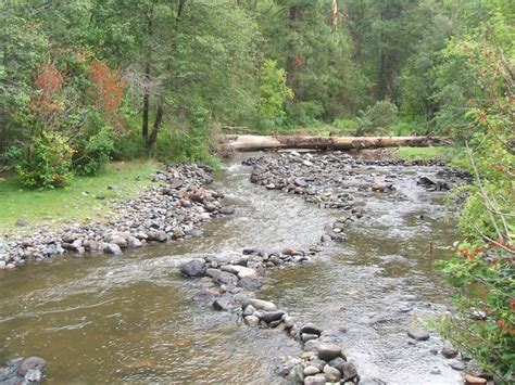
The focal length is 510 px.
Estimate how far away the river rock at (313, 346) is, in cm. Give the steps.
Endpoints: (304, 343), (321, 343)
Real size ≈ 28.0 cm
Size in pixels = 321 - 304 = 17 px
Distance = focal length × real size / size in pixels = 510 × 28.0 / 17 = 840.0 cm
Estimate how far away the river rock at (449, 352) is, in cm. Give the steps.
Endpoints: (441, 352), (458, 352)
Real size ≈ 26.7 cm
Size in pixels = 458 - 441 = 17 px
Distance = focal length × real size / size in pixels = 510 × 26.7 / 17 = 801.0 cm
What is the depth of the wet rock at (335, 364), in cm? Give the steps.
Endpoints: (328, 362), (341, 369)
Real size ≈ 22.6 cm
Size in pixels = √((341 - 328)² + (369 - 362)²) = 15 px
Distance = focal length × real size / size in pixels = 510 × 22.6 / 15 = 768.4 cm
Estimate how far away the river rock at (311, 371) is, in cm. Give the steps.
Endpoints: (303, 372), (319, 369)
Real size ≈ 24.8 cm
Size in pixels = √((319 - 303)² + (372 - 369)²) = 16 px
Distance = focal length × real size / size in pixels = 510 × 24.8 / 16 = 790.5 cm
